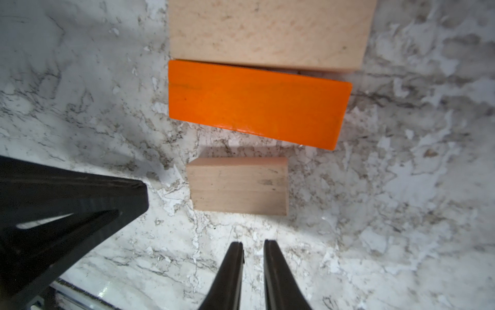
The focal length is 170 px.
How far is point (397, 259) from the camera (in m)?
0.100
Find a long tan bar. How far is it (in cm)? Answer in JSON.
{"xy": [267, 32], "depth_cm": 7.5}
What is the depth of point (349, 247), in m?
0.106
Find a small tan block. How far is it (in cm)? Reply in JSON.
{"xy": [239, 187], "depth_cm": 9.7}
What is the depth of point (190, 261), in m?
0.143
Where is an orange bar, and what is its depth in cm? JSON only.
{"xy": [254, 105], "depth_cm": 8.4}
